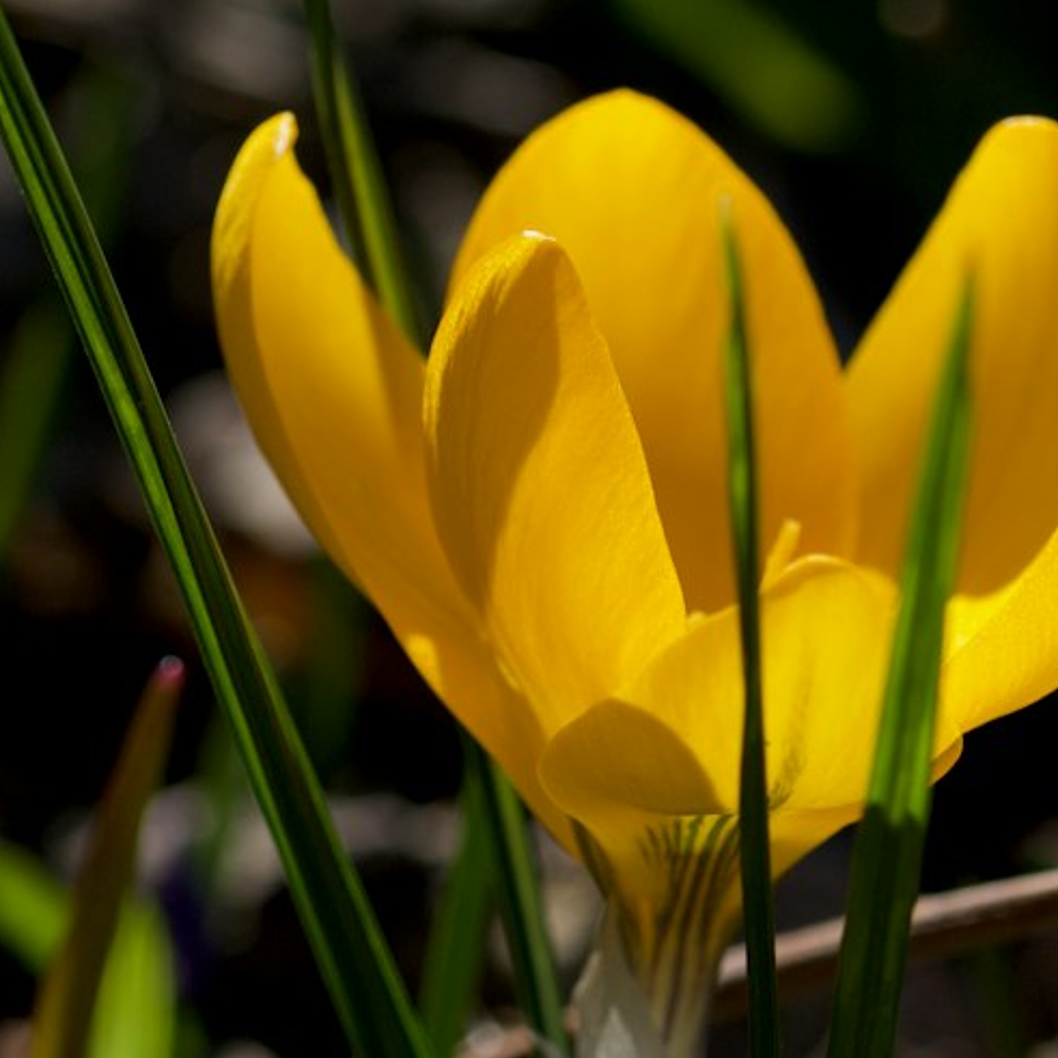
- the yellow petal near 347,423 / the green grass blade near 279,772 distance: 0.6 inches.
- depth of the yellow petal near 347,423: 6.9 inches.
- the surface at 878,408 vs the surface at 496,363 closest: The surface at 496,363.
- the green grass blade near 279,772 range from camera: 6.9 inches.
